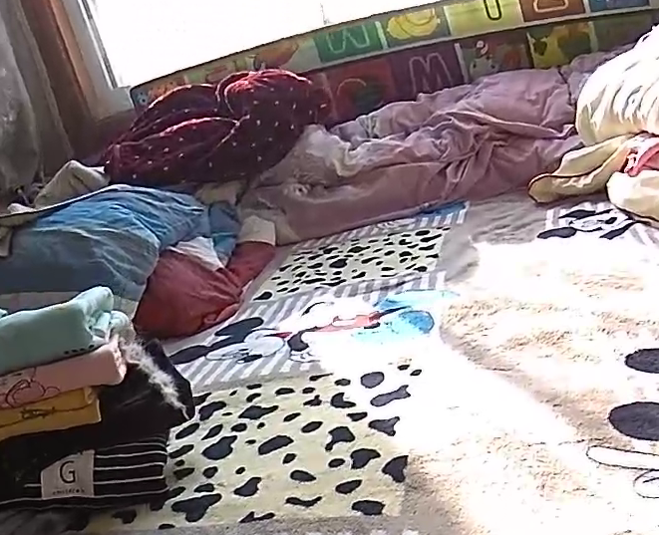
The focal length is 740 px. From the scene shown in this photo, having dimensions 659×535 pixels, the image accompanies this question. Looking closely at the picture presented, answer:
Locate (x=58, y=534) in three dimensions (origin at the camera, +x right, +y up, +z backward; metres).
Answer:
(-0.229, -0.225, -0.573)

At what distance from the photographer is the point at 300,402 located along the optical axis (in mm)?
722

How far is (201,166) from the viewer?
4.666 ft

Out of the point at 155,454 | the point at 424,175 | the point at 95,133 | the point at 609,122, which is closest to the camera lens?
the point at 155,454

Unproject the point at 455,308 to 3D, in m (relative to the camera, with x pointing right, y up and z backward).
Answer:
(0.148, -0.044, -0.871)

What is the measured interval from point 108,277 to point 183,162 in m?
0.420

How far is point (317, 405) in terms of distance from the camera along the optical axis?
0.703 meters

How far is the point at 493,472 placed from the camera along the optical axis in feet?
1.724

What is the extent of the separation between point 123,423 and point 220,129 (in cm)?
95.8

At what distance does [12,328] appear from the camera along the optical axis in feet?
1.924

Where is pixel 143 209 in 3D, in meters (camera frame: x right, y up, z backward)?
(-0.303, 0.100, -1.201)

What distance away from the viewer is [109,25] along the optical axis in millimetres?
1990

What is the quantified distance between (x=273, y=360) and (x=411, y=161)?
0.736 meters

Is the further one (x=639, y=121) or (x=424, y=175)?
(x=424, y=175)

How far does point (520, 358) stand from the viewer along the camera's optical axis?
699 mm

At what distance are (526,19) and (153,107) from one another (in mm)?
919

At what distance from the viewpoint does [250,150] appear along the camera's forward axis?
1466 millimetres

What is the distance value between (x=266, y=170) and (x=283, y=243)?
165 mm

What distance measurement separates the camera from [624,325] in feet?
2.322

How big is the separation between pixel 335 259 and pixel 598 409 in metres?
0.715

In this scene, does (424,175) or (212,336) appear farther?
(424,175)

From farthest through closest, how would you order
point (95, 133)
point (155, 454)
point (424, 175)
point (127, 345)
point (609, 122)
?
point (95, 133) > point (424, 175) > point (609, 122) > point (127, 345) > point (155, 454)

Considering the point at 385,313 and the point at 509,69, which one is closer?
the point at 385,313
